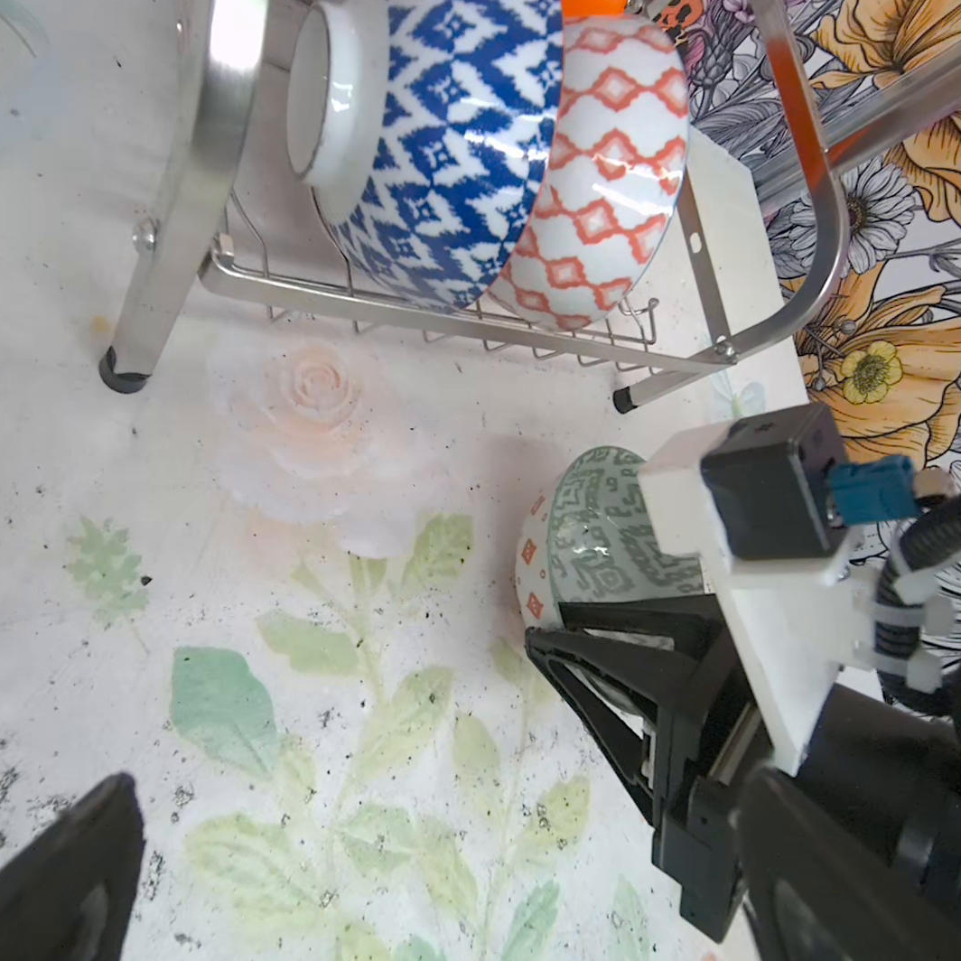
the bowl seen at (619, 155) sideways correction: Right by 63 mm.
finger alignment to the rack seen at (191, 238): Left by 61 mm; up by 67 mm.
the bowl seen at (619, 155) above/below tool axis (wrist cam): Up by 83 mm.
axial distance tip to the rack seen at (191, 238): 99 mm.
